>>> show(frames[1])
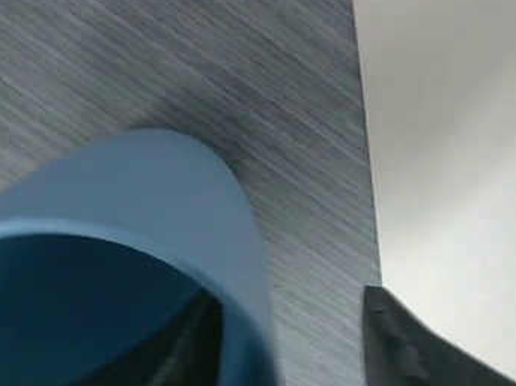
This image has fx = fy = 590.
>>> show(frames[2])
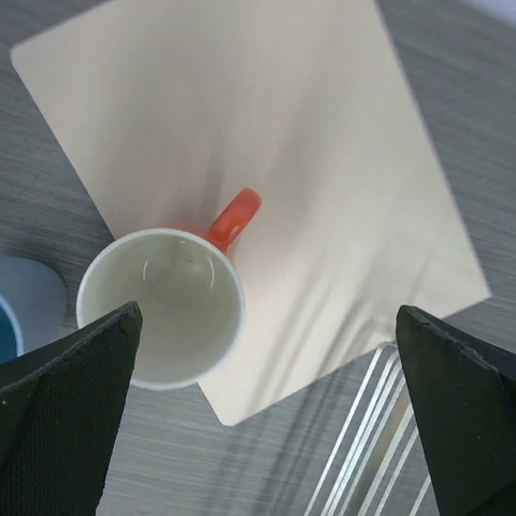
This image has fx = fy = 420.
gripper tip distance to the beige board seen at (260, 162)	17.4 centimetres
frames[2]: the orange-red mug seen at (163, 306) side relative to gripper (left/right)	left
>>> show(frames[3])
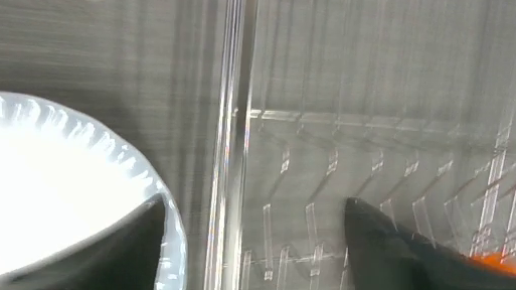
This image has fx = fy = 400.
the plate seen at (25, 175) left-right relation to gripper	left
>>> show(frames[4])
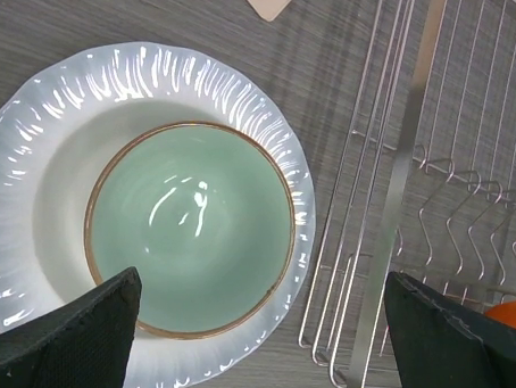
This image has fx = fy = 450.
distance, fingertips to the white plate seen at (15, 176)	15.8 centimetres
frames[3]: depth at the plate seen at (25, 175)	22.0 centimetres
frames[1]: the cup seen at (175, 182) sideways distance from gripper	left 2.9 centimetres
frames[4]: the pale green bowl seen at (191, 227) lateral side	left
